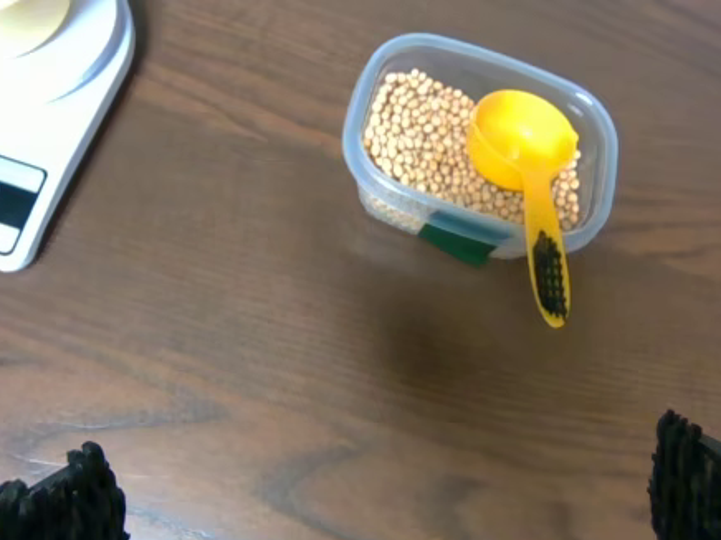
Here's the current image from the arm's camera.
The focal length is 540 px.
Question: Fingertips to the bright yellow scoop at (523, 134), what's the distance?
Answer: 29.1 centimetres in a straight line.

